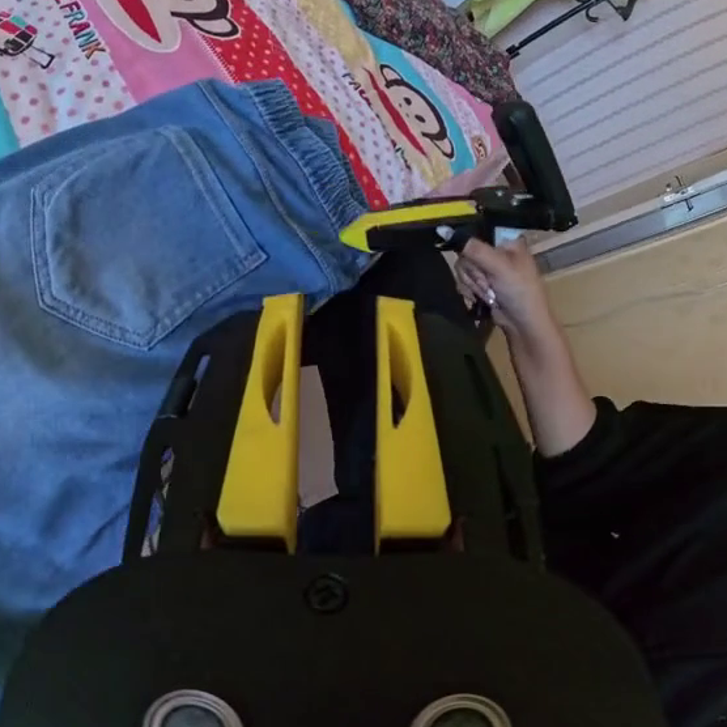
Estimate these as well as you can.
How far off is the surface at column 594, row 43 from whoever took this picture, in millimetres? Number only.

1141

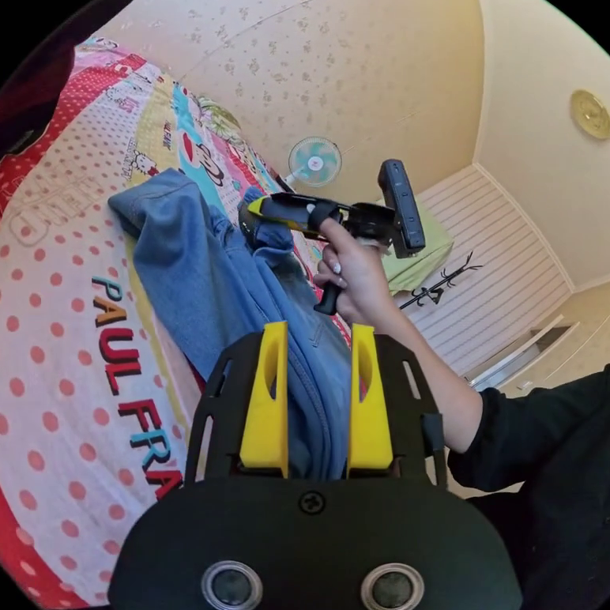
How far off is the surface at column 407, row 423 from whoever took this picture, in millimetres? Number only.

64

